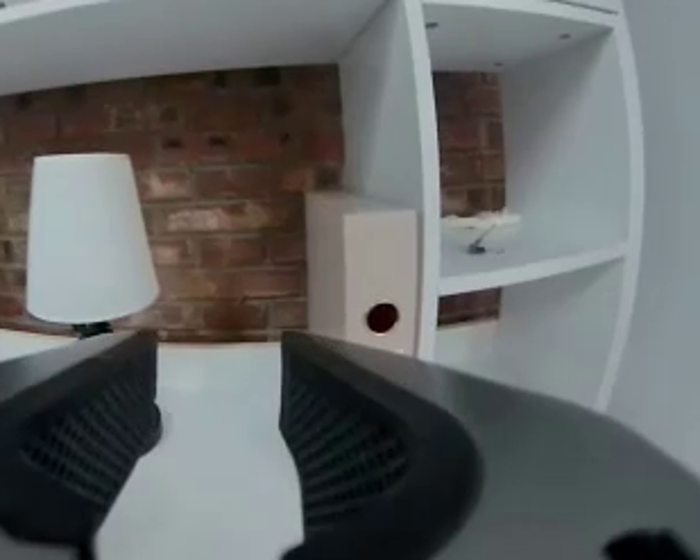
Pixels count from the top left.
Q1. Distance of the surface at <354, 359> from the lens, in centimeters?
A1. about 9.3 centimeters

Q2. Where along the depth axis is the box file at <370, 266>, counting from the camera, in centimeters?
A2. about 27.2 centimeters

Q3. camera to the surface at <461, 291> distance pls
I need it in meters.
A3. about 0.324 meters

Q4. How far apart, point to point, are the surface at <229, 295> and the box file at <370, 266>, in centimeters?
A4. about 38.1 centimeters

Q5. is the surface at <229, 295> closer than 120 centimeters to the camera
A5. yep

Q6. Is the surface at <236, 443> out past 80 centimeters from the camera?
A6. nope

